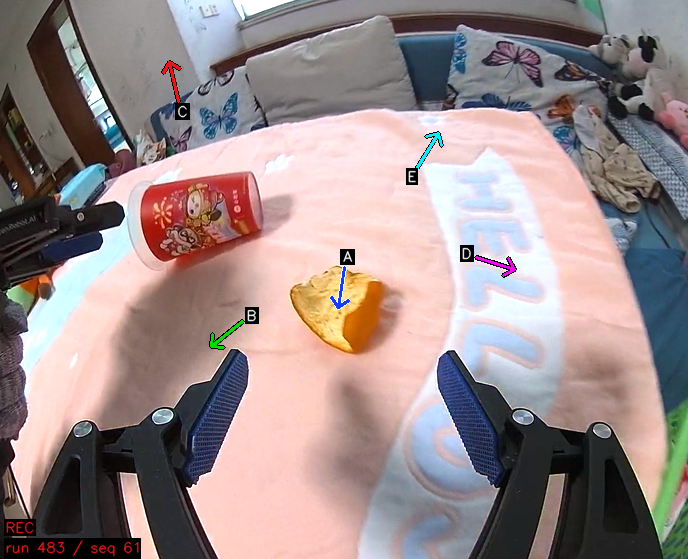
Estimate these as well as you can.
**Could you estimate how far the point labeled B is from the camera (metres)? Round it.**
about 0.20 m

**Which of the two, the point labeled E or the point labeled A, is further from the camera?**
the point labeled E

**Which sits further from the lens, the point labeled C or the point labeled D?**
the point labeled C

